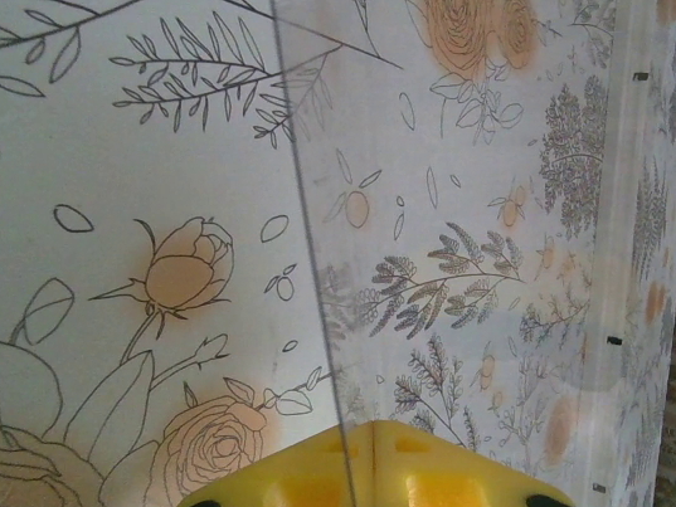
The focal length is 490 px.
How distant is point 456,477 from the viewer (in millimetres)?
69

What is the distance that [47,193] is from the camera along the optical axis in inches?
2.96

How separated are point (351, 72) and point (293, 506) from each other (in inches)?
3.71

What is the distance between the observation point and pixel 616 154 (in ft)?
0.908

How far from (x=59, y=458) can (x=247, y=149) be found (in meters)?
0.063

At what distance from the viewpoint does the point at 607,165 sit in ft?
0.881

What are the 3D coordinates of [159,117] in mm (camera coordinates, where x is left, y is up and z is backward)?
(31, 23, -86)

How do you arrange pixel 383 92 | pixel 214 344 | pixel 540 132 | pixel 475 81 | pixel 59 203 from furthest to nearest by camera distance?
pixel 540 132 > pixel 475 81 > pixel 383 92 > pixel 214 344 > pixel 59 203

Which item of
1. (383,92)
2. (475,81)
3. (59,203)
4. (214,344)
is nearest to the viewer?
(59,203)

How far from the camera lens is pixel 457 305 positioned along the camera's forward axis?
6.53 inches

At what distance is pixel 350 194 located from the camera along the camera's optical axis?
122mm

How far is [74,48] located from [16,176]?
0.021 meters

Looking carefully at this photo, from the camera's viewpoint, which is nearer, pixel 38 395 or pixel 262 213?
pixel 38 395

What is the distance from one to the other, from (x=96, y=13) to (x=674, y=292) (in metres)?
0.558

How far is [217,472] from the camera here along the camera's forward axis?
0.101 metres

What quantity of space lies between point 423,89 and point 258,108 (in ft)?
0.196

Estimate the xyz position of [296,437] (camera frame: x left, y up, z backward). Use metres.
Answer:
(0.010, -0.044, -0.117)

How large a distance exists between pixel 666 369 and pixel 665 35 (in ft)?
1.089

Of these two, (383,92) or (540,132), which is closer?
(383,92)

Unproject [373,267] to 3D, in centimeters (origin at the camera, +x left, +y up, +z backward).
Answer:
(-1.0, -0.4, -13.1)

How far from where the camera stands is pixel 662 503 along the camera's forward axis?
1.844 feet

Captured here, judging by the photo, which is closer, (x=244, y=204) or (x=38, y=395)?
(x=38, y=395)

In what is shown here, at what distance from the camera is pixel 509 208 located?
0.615ft
